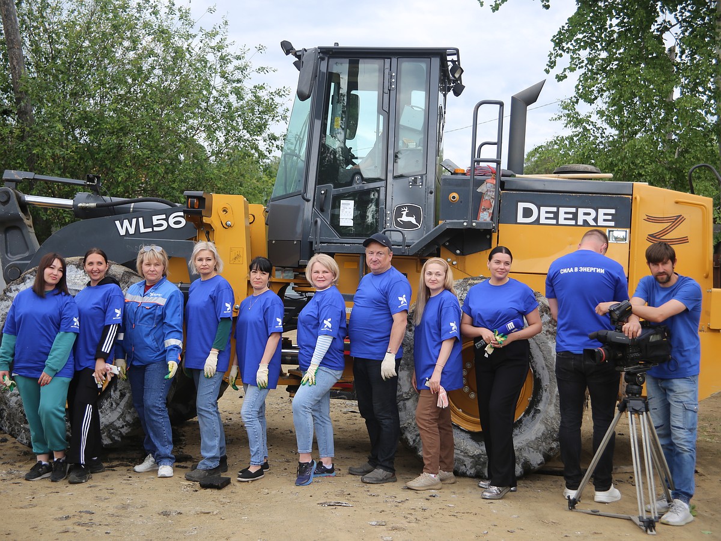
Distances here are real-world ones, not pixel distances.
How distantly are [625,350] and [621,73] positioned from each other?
1003 cm

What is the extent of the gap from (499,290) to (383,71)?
2.25 m

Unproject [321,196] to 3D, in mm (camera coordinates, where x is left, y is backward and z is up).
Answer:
(339, -6543, 649)

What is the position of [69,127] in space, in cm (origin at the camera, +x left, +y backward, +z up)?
(547, -1408, 270)

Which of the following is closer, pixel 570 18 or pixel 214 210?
pixel 214 210

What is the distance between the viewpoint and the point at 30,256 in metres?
6.95

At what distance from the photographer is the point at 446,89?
7.03m

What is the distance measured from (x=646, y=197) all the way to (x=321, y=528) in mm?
3906

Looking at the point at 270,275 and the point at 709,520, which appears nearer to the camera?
the point at 709,520

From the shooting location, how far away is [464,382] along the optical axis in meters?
6.42

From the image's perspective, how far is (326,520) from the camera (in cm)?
480

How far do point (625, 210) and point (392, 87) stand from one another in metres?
2.25

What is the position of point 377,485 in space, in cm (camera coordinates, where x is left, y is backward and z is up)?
(-13, -566, -163)

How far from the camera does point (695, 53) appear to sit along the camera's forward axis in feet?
43.9

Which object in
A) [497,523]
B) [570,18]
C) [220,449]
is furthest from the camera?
[570,18]

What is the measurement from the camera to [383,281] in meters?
5.70

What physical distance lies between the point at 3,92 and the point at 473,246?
1142 centimetres

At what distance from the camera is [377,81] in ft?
21.3

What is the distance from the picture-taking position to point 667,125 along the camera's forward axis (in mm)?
13094

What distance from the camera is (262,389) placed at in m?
5.74

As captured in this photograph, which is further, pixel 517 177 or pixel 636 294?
pixel 517 177

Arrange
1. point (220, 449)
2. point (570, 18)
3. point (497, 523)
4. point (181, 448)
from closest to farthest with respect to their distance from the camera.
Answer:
point (497, 523), point (220, 449), point (181, 448), point (570, 18)

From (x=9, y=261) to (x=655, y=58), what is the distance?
11.6 metres
